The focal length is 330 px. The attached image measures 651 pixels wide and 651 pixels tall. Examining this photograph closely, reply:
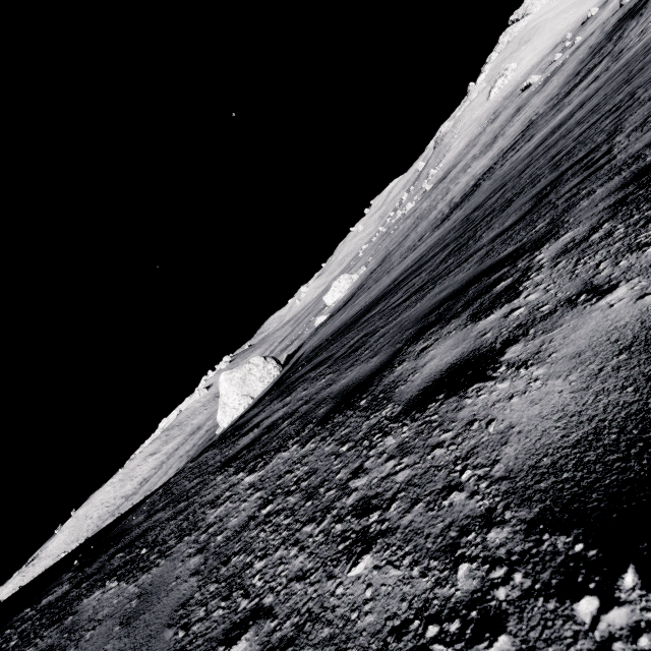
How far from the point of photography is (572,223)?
2.63m

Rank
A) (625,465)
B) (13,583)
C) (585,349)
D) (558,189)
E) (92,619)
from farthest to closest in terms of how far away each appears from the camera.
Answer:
(13,583) → (558,189) → (92,619) → (585,349) → (625,465)

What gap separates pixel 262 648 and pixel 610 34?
46581mm

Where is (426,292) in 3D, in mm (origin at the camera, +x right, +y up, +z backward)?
(1651, 539, -5309)

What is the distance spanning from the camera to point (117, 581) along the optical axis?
2.66 m

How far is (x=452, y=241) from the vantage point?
9969 mm

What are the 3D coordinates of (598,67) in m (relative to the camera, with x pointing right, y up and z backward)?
(18.60, 17.56, -22.17)

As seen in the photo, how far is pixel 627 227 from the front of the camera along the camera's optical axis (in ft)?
6.18

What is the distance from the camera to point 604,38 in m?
30.7

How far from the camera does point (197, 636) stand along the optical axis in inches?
54.8

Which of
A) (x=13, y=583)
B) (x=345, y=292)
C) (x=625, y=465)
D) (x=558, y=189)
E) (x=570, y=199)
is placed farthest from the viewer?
(x=13, y=583)

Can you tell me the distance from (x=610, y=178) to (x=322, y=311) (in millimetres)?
49051

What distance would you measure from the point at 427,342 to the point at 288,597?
1888 millimetres

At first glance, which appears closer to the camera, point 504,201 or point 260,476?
point 260,476

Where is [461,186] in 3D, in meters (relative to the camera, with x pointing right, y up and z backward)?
(14.15, 14.46, -33.91)

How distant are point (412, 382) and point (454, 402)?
0.54m

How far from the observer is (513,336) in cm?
174

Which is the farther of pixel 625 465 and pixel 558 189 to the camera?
pixel 558 189

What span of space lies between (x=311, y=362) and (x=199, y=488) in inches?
183

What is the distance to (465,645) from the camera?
2.37 feet

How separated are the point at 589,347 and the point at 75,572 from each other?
18.2 ft

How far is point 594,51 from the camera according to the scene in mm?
29703

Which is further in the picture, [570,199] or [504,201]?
[504,201]
